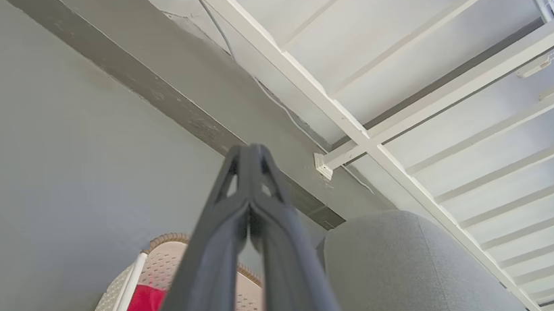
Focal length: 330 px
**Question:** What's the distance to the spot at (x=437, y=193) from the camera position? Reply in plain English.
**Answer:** It's 46.5 in away.

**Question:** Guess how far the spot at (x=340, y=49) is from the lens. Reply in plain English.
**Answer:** Roughly 40.5 in from the viewpoint.

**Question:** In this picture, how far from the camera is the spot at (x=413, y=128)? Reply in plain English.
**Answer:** It's about 46.4 in away.

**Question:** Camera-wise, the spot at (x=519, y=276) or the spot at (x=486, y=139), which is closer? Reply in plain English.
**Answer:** Going with the spot at (x=486, y=139).

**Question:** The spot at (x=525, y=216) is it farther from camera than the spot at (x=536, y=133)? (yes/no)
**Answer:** yes

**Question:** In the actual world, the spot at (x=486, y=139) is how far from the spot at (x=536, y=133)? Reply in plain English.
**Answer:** 6.7 in

